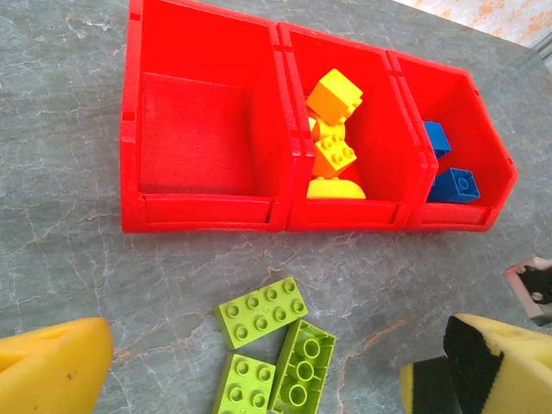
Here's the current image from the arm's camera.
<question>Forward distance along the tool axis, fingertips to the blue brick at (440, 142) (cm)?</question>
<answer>31.4 cm</answer>
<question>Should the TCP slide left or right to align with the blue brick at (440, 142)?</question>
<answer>right</answer>
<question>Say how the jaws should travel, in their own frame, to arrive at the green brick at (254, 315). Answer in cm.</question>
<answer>left by 1.6 cm, down by 10.4 cm, forward by 11.7 cm</answer>
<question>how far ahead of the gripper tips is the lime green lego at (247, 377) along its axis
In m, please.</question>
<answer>0.084 m</answer>
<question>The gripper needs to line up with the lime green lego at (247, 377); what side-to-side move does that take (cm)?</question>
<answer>left by 1.8 cm</answer>
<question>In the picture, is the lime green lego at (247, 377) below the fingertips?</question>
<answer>yes</answer>
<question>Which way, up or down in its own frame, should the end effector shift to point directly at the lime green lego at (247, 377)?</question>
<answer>down</answer>
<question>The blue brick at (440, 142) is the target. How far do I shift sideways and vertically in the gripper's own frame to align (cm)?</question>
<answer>right by 18.7 cm, down by 2.9 cm</answer>
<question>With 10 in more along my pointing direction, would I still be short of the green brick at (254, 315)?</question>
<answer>no</answer>
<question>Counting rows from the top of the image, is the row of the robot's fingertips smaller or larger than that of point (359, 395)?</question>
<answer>smaller</answer>
